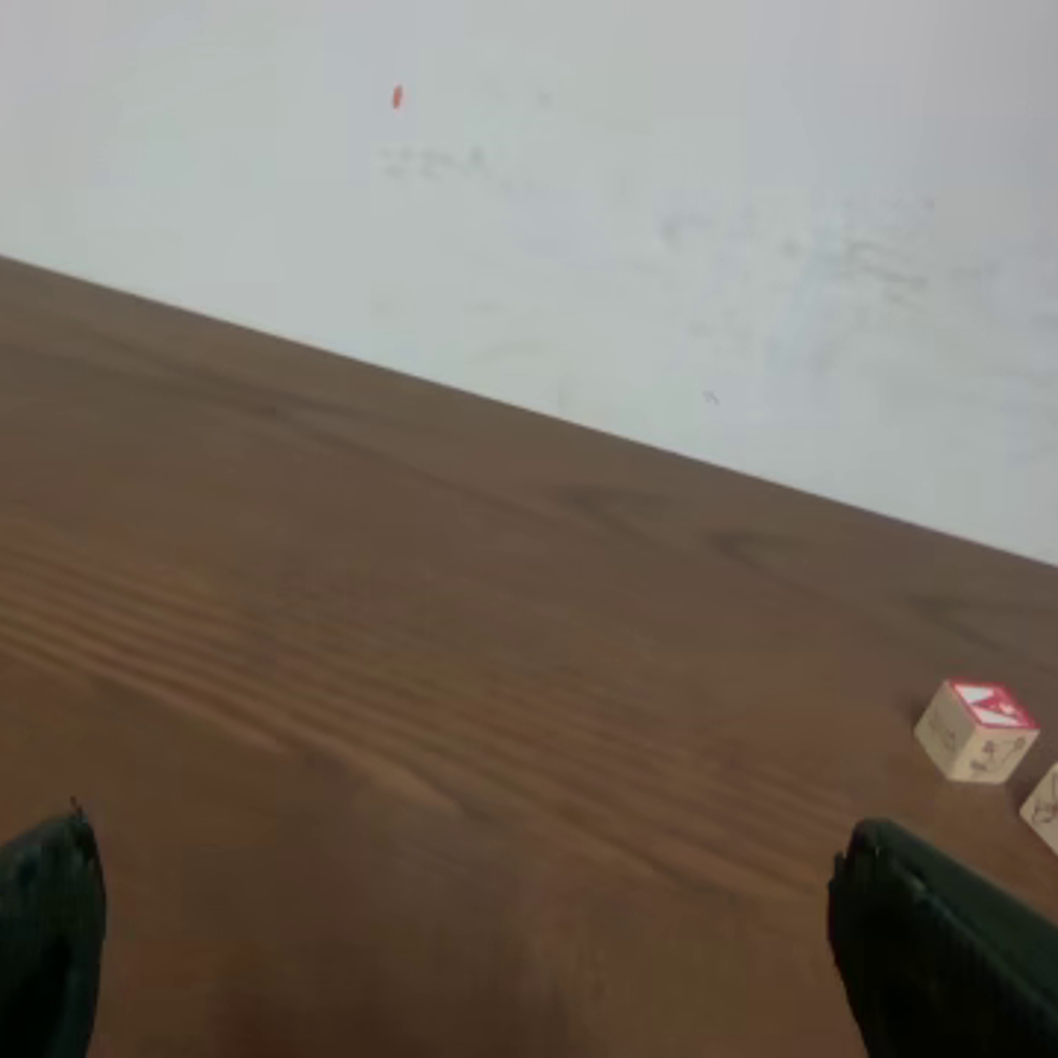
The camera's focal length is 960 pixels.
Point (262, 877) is 0.0 cm above the table.
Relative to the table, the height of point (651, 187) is 15.4 cm.
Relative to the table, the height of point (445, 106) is 16.8 cm.
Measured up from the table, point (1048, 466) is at 6.1 cm.
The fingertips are 17.0 cm off the table.
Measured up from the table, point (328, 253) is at 6.7 cm.
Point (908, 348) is 10.5 cm above the table.
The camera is 24.7 cm above the table.
